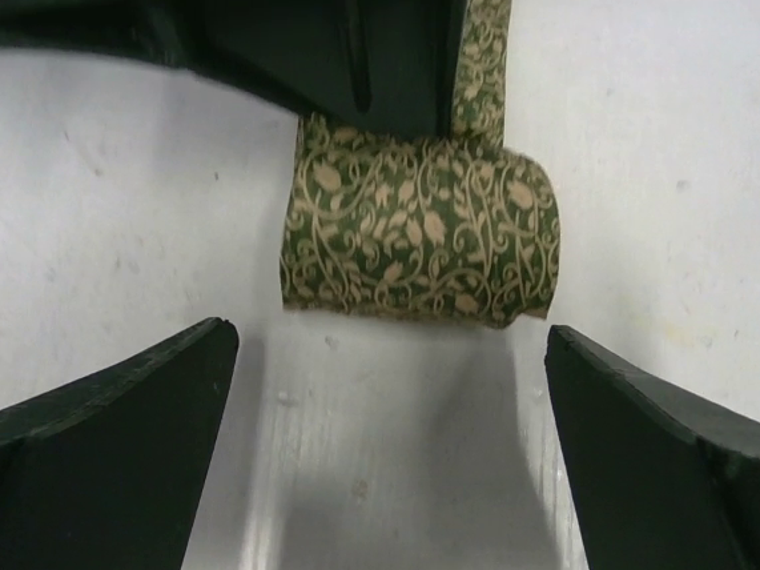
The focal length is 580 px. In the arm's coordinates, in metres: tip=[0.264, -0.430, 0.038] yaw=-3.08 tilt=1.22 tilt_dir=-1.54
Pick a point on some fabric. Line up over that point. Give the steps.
Fabric: at (423, 216)
Where the gripper would land: (385, 353)
Gap right in the image ≈ 0.007 m
Gap up in the image ≈ 0.023 m
Image right, in the arm's axes = (cos(yaw), sin(yaw)) = (cos(-3.08), sin(-3.08)) = (-0.998, -0.062)
Image up, in the arm's axes = (-sin(yaw), cos(yaw)) = (0.062, -0.998)
Move = gap right × image right + gap up × image up = 0.007 × (-0.998, -0.062) + 0.023 × (0.062, -0.998) = (-0.006, -0.023) m
New position = tip + move = (0.264, -0.430) + (-0.006, -0.023) = (0.258, -0.453) m
Distance to move = √((-0.006)² + (-0.023)²) = 0.024 m
Lined up before the move (within 0.02 m)? 0.024 ≥ 0.02, so no
